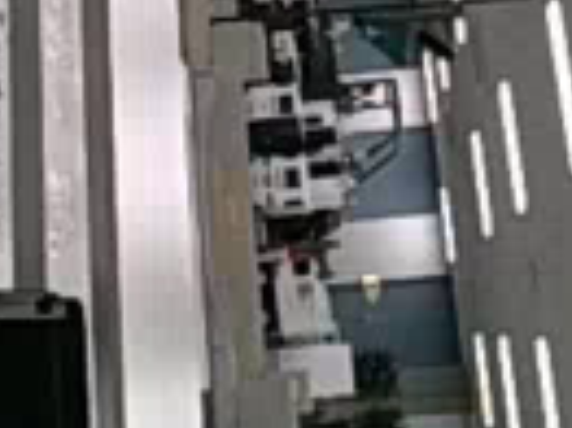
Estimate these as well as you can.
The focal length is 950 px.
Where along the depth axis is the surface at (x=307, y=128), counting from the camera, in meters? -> 8.314 m
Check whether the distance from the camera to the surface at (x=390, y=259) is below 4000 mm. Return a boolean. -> False
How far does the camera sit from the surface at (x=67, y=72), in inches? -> 145.9 in
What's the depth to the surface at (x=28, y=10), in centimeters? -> 324.8 cm
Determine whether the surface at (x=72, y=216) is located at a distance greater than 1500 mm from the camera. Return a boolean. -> True
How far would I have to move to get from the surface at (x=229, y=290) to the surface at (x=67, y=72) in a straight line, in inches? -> 140.0 in
